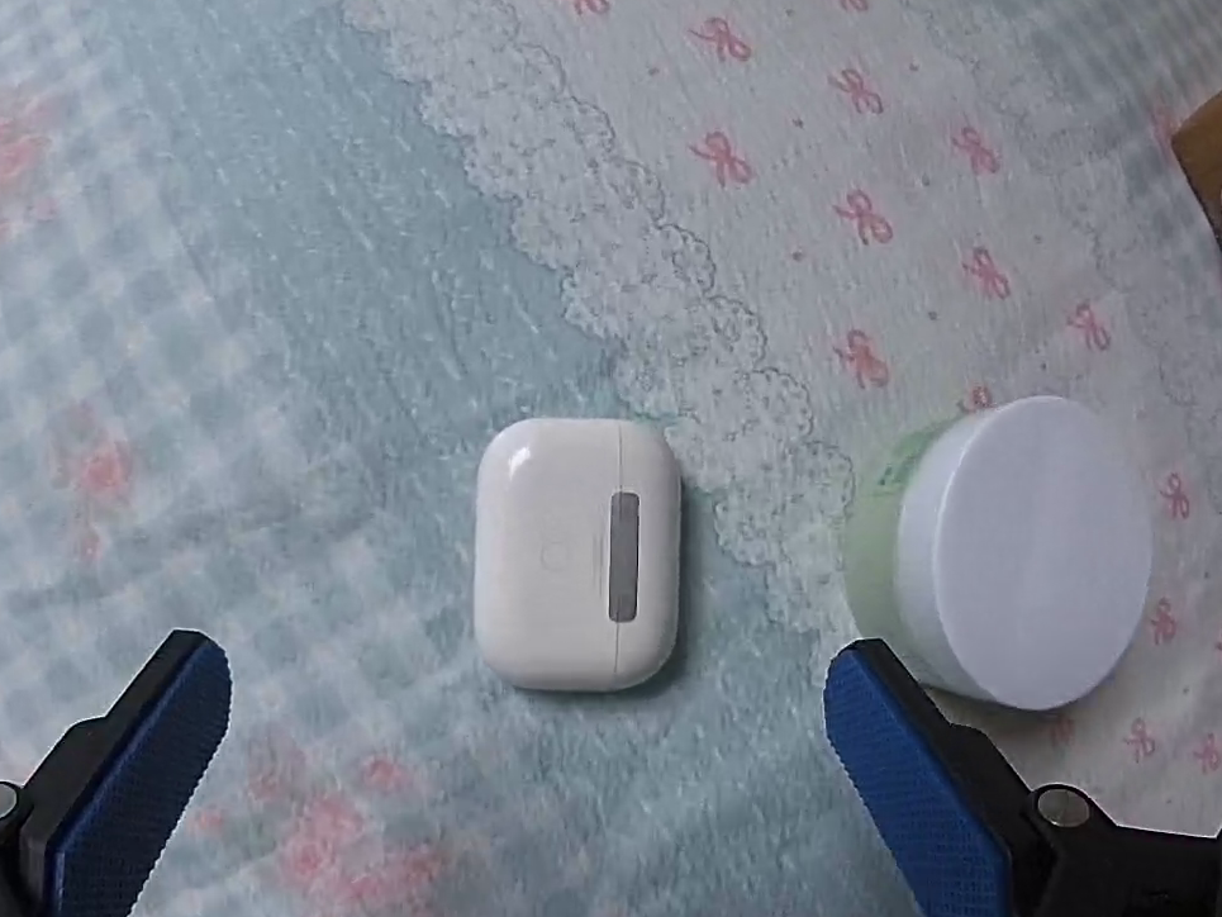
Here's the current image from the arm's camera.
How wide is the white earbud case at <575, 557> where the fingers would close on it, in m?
0.044 m.

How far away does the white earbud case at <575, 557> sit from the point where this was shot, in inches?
6.2 in.

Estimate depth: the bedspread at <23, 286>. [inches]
6.9 in.

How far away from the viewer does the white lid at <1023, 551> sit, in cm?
13.9 cm.

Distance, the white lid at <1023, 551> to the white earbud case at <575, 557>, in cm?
9.6 cm.

